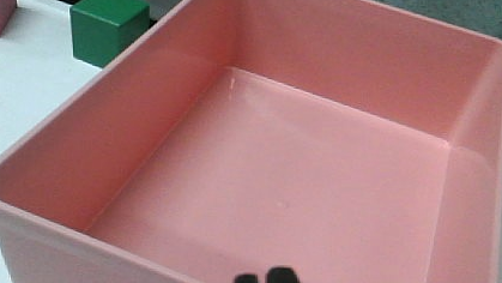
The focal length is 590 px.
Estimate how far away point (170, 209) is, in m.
0.402
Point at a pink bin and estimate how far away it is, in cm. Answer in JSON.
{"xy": [297, 124], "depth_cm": 49.9}
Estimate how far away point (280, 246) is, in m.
0.394
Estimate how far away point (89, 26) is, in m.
0.498
